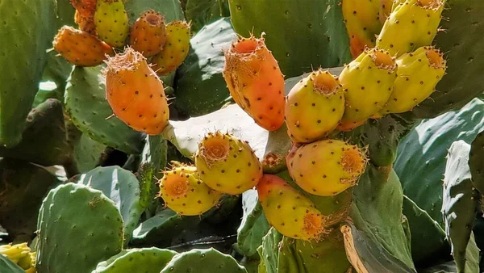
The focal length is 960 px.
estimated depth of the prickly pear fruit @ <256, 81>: 76.6 cm
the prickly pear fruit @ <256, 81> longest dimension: 7.9 cm
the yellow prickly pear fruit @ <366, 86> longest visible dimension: 7.0 cm
